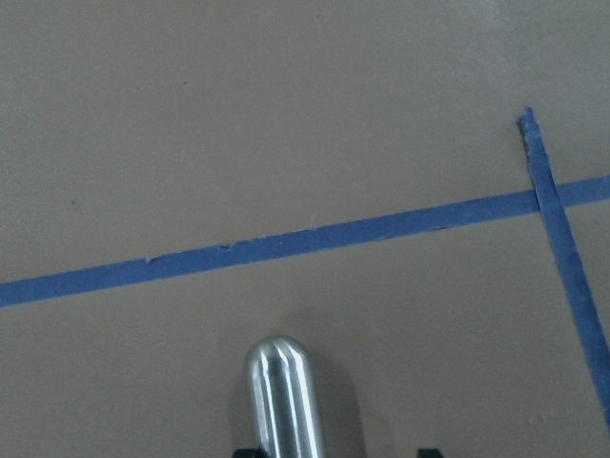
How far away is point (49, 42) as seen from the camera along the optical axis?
206 mm

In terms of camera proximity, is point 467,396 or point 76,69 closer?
point 467,396

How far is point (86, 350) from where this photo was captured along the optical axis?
0.575ft

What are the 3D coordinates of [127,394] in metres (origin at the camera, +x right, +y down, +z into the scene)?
(-0.069, 0.063, 0.171)

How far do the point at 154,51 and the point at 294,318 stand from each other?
137 mm

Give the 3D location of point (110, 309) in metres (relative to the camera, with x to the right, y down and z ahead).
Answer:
(-0.079, 0.031, 0.179)

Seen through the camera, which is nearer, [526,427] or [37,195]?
[526,427]

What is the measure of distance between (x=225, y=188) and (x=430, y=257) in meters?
0.09

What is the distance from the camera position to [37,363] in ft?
0.57

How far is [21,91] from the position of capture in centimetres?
20.0

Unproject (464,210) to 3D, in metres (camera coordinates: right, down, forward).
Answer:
(0.067, -0.009, 0.185)

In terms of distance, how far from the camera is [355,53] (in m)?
0.20

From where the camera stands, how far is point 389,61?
20.1cm

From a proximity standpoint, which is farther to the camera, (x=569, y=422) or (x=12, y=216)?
(x=12, y=216)

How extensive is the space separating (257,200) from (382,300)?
66 millimetres

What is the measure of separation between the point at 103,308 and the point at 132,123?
8.1 cm

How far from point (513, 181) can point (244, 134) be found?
117 millimetres

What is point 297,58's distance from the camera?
202 mm

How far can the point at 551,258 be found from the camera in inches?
7.10

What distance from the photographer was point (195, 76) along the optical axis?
20.1 centimetres
